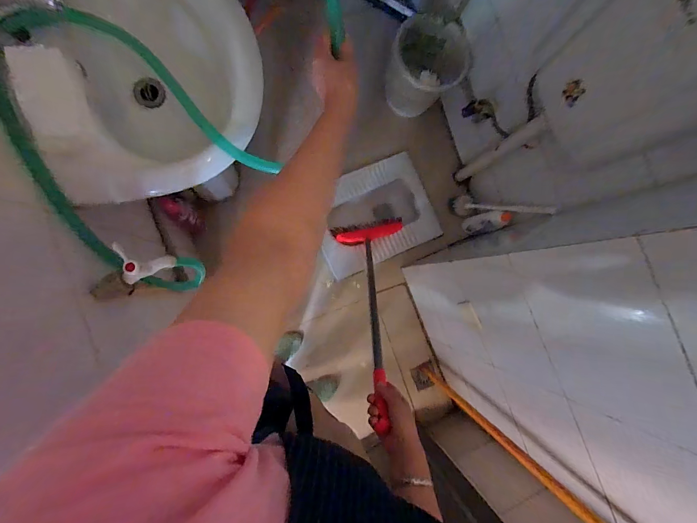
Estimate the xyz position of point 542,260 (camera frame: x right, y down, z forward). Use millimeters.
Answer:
(408, -2, 641)

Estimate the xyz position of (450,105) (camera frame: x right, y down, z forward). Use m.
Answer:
(0.430, -0.657, 1.281)

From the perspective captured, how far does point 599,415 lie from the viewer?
1.943 feet

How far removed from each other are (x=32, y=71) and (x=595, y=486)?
4.181 ft

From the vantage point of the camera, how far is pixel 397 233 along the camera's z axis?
4.345 feet

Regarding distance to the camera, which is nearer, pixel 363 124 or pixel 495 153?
pixel 495 153

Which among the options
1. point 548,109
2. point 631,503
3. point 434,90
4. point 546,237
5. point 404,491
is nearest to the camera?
point 404,491

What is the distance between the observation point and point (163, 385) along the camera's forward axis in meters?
0.159

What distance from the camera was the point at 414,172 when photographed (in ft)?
4.343

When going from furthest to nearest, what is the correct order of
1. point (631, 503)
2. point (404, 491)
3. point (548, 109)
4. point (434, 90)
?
point (434, 90) > point (548, 109) > point (631, 503) > point (404, 491)

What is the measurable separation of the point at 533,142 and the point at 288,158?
0.900 meters

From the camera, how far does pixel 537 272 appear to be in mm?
656

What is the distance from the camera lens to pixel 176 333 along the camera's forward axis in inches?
6.90

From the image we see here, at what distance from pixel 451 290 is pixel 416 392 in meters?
0.560

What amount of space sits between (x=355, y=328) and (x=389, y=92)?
102.5 centimetres

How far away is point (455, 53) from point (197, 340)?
1.401 meters

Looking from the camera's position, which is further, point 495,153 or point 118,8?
point 495,153

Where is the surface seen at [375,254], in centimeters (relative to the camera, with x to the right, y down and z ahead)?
(11.6, -2.9, 128.6)

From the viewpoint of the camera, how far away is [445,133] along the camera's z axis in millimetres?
1363

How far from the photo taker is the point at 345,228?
1316mm

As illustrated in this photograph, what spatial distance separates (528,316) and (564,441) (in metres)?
0.324

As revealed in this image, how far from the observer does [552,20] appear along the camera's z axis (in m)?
0.779

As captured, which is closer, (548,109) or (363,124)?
(548,109)
